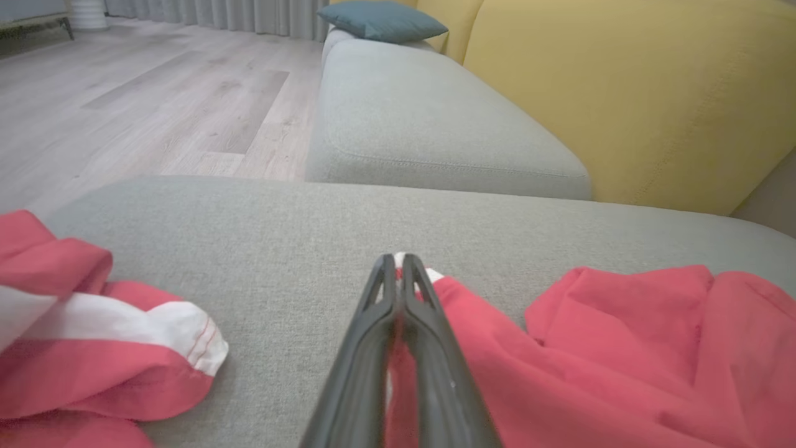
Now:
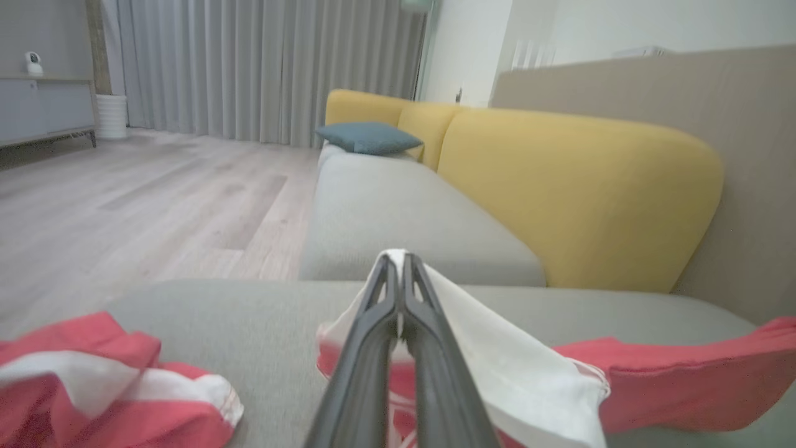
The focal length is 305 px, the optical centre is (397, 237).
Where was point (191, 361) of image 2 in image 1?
[161, 278]
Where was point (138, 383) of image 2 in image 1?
[61, 315]
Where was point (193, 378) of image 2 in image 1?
[145, 309]
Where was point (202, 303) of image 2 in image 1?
[178, 204]
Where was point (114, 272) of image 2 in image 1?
[105, 176]
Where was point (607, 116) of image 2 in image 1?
out of view
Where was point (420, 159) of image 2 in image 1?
[443, 50]
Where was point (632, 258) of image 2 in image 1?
[703, 172]
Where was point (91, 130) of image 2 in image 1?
[64, 19]
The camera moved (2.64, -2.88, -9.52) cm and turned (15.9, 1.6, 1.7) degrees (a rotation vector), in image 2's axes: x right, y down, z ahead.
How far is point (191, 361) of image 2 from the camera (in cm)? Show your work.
In image 1: (161, 278)
Lens distortion: small
Without the rotation = (161, 278) rotated by (-15.9, -1.6, -1.7) degrees = (129, 380)
Parallax in x = 129 − 191 = -62 px
Pixels from centre = 129 − 397 = -268 px
Depth = (focal length × move right − pixels from centre × move ahead) ÷ parallax = (305 × 2.64 − (-268) × (-9.52)) ÷ (-62) = (805.2 − 2551.36) ÷ (-62) = -1746.16 ÷ (-62) = 28.2 cm
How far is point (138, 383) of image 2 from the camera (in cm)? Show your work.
In image 1: (61, 315)
Lens distortion: too large to triangulate
Estimated depth ≈ 20.9 cm
